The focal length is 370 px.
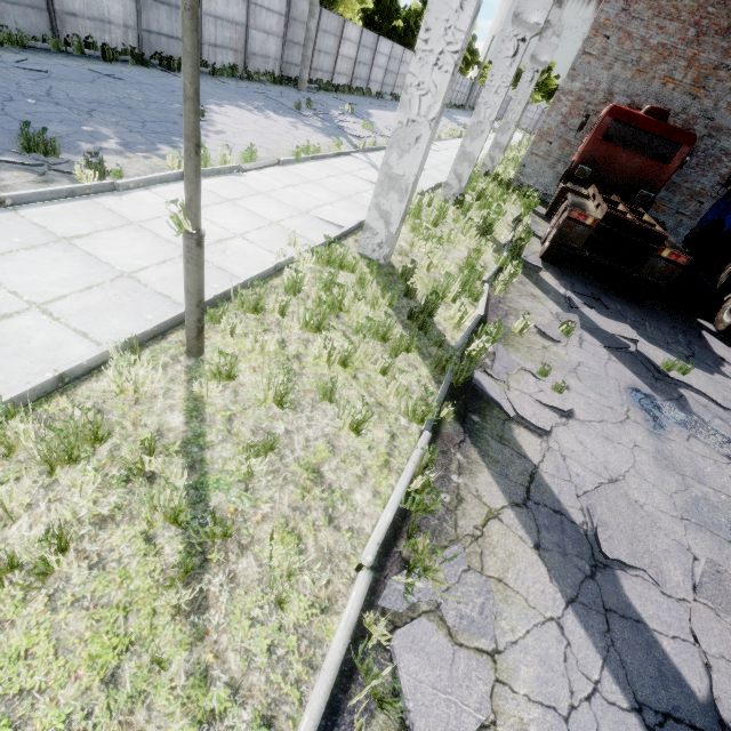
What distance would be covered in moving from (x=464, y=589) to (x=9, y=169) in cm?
801

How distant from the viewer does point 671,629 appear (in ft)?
9.95

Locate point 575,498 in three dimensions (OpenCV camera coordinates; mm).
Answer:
(2181, 1384, 3803)

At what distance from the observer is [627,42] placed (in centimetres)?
1332

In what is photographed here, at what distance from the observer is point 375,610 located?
8.25 feet

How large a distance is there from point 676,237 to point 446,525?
62.1 ft

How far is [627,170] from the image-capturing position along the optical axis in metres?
12.2

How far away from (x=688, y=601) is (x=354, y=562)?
10.2 ft

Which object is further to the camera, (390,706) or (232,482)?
(232,482)

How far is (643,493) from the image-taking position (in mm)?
4152

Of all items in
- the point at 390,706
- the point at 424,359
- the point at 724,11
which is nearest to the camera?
the point at 390,706

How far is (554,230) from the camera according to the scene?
31.6 ft

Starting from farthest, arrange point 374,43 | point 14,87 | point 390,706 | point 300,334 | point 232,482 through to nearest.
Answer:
1. point 374,43
2. point 14,87
3. point 300,334
4. point 232,482
5. point 390,706

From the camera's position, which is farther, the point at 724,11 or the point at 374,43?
the point at 374,43

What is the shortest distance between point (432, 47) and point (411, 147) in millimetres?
1169

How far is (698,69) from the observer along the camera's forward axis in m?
13.0

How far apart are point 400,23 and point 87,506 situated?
1926 inches

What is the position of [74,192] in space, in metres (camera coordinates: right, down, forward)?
(-4.24, -2.52, 5.33)

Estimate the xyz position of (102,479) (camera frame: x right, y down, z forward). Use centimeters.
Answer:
(-190, 82, 263)

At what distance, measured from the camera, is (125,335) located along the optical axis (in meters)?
3.50

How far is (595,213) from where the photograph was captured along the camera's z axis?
8859 mm

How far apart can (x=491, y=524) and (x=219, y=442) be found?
2502 mm

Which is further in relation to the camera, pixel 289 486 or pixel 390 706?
pixel 289 486
